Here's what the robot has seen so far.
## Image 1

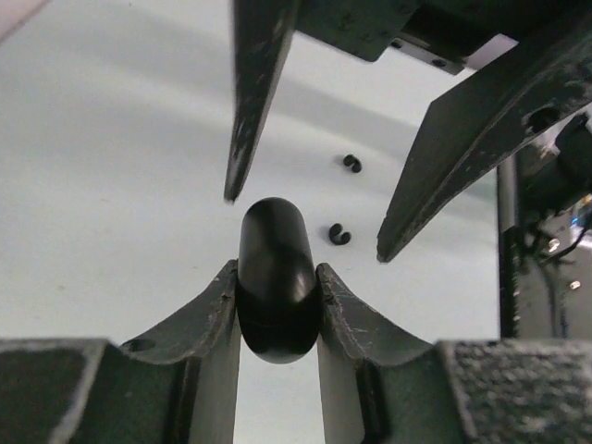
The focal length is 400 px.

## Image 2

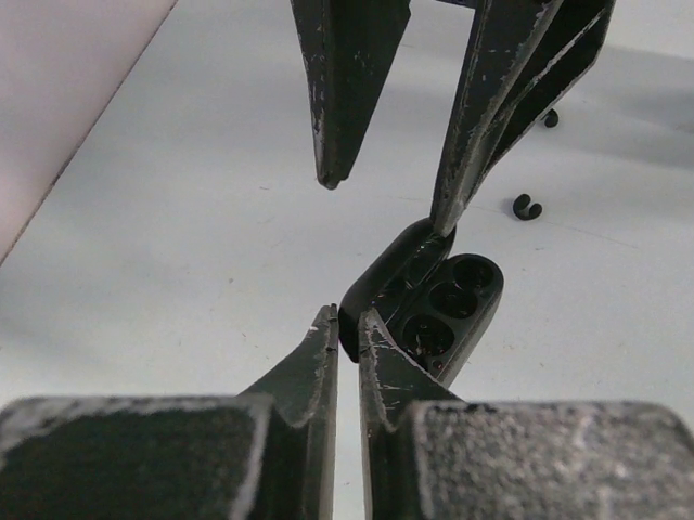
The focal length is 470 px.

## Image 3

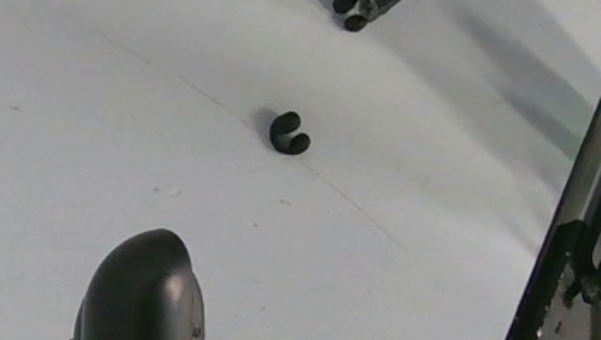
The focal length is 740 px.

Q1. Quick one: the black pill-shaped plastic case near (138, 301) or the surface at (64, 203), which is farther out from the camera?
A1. the surface at (64, 203)

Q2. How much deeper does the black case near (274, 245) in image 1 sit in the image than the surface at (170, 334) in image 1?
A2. 4.2 cm

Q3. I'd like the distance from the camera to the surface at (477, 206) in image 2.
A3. 45.6 cm

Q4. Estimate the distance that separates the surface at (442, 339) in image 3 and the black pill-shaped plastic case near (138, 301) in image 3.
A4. 39.4 cm

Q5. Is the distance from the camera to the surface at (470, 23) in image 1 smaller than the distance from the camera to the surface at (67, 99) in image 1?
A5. yes

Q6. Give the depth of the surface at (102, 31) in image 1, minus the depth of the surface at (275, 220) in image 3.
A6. 11.0 cm

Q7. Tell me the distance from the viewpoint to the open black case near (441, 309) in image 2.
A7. 15.7 cm

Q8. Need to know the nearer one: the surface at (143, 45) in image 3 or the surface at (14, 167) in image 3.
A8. the surface at (14, 167) in image 3

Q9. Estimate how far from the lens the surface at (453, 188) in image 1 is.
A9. 13.9 cm

